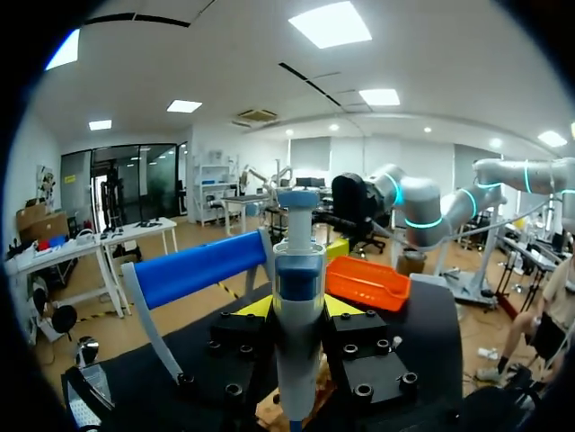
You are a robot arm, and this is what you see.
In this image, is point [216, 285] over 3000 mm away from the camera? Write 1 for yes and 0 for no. 0
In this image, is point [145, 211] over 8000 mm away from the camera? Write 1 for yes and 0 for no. 0
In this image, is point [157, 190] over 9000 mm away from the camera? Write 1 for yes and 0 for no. 0
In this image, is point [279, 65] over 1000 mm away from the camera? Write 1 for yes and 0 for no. 1
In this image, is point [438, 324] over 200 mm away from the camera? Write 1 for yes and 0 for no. 1
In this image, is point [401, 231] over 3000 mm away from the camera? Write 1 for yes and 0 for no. 0
